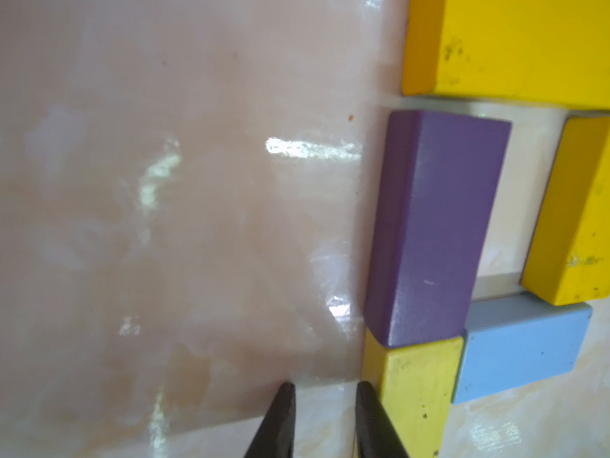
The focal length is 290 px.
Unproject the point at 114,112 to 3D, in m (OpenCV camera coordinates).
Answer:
(-0.039, -0.022, 0.064)

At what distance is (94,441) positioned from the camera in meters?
0.085

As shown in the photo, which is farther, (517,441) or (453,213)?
(517,441)

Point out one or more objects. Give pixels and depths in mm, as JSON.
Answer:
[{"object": "long yellow painted block", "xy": [416, 395], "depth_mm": 90}]

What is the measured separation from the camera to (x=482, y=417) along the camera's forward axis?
0.128 meters

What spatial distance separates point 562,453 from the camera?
15.8 centimetres

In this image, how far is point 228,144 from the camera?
70 millimetres

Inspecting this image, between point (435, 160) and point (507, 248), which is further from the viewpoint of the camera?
point (507, 248)

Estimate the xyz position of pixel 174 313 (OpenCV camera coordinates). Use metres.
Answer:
(-0.034, 0.021, 0.079)

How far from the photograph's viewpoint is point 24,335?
7.3 cm

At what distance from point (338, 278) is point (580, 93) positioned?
81mm

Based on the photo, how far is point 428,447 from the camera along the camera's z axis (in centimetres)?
10.0

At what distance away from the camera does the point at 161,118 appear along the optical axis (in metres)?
0.066

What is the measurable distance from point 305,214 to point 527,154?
0.077m

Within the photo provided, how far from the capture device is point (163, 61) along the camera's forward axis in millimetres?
63

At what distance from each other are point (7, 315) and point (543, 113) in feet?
0.506

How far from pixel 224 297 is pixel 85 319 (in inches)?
1.26
